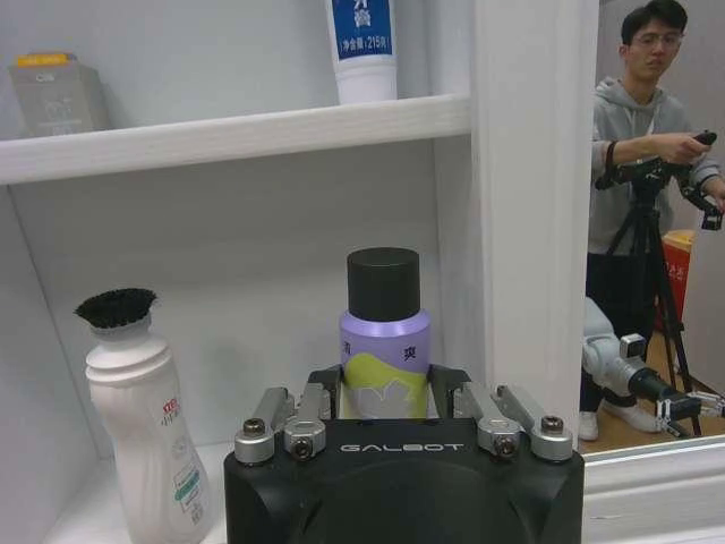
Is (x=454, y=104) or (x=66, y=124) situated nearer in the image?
(x=454, y=104)

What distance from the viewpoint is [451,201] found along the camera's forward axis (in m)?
0.250

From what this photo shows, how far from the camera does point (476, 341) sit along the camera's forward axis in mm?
227

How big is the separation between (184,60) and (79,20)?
59 millimetres

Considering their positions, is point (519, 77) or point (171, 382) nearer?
point (519, 77)

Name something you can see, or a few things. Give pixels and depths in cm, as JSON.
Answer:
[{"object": "white bottle", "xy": [137, 435], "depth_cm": 22.0}, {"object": "purple bottle", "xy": [384, 341], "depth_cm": 18.4}]

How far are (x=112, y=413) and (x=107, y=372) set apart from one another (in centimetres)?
2.1

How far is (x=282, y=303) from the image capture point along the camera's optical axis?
0.310 m

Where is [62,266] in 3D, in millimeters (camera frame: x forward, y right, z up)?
(290, -199, 8)

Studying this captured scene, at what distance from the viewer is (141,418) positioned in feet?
0.714

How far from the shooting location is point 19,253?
10.91 inches

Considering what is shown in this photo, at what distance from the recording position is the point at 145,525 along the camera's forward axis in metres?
0.231

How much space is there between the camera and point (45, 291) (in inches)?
11.57

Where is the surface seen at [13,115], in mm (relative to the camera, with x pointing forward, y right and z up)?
(261, -209, 97)

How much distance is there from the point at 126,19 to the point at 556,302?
0.916ft

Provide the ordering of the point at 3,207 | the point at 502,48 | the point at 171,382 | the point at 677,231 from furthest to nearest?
1. the point at 677,231
2. the point at 3,207
3. the point at 171,382
4. the point at 502,48

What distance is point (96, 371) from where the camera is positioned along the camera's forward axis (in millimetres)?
210

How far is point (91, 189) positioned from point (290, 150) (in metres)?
0.165
